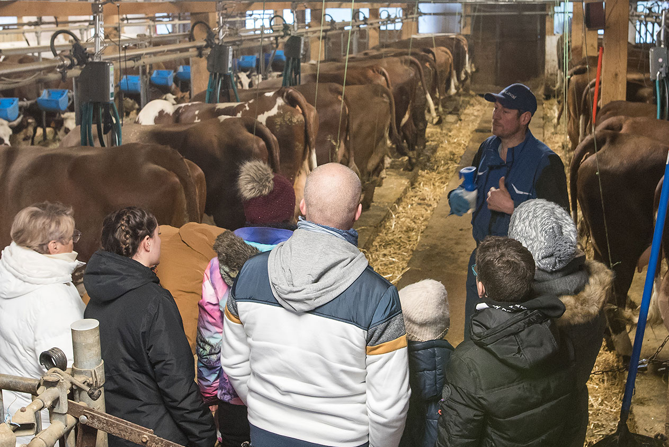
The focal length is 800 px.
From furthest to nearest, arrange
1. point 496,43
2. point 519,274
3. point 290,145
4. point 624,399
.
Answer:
point 496,43, point 290,145, point 624,399, point 519,274

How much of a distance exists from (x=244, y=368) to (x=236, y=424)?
579 millimetres

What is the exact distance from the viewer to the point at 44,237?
2.99 m

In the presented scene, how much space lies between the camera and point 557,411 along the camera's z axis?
248cm

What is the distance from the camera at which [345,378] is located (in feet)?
7.88

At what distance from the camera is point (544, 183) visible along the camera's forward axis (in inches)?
166

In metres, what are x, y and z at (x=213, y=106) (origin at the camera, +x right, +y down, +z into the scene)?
(-1.18, -1.14, 7.76)

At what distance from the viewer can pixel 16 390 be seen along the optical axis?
6.39ft

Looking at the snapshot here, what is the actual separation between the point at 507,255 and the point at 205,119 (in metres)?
5.33

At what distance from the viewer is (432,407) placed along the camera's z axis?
2648 millimetres

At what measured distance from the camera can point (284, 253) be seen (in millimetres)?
2432

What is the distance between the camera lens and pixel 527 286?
95.8 inches

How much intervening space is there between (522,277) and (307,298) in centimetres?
65

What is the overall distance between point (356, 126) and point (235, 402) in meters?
7.34

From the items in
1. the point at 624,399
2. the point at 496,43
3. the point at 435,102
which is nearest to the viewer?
the point at 624,399

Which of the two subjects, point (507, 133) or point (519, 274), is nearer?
point (519, 274)

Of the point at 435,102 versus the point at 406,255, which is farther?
the point at 435,102

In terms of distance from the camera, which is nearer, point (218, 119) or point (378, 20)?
point (218, 119)

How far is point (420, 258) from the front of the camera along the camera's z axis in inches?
316

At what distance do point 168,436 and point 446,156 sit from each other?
1067 centimetres

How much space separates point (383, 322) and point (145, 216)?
0.99 m

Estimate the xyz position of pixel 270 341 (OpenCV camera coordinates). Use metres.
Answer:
(-0.19, 0.36, 2.45)

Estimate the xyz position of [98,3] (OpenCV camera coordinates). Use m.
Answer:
(-1.70, -1.58, 5.70)
